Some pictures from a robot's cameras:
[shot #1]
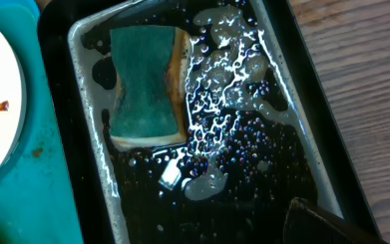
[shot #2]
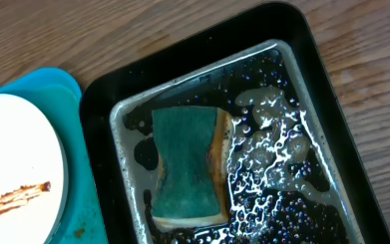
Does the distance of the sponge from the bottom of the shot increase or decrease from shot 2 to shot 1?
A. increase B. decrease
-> A
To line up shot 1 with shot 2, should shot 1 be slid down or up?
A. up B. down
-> B
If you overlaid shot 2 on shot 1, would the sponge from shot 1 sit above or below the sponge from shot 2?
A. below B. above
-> B
